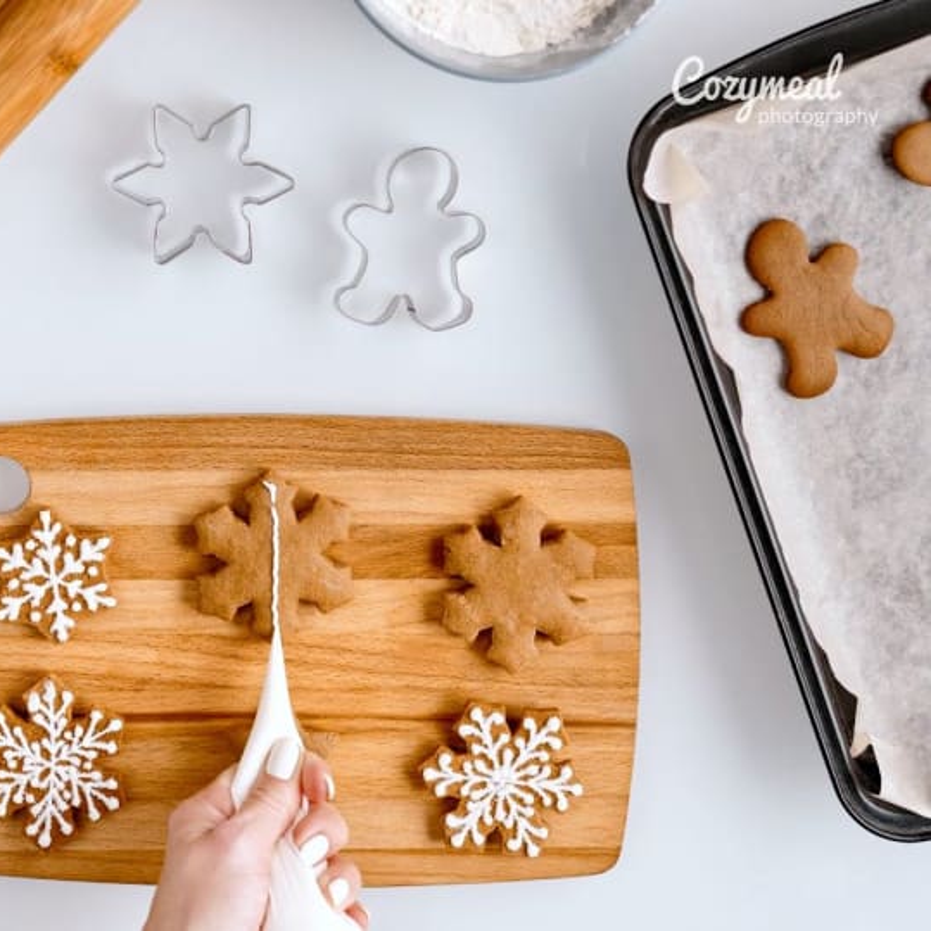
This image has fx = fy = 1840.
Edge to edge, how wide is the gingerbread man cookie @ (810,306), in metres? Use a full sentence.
In reality, the gingerbread man cookie @ (810,306) is 0.076 m wide.
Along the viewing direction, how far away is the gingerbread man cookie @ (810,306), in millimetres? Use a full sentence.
Measured from the camera, the gingerbread man cookie @ (810,306) is 819 mm away.
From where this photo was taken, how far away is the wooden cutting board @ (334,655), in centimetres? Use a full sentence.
The depth of the wooden cutting board @ (334,655) is 85.7 cm.
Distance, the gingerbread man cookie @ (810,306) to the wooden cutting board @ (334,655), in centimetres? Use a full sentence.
The real-world distance between the gingerbread man cookie @ (810,306) and the wooden cutting board @ (334,655) is approximately 26.7 cm.
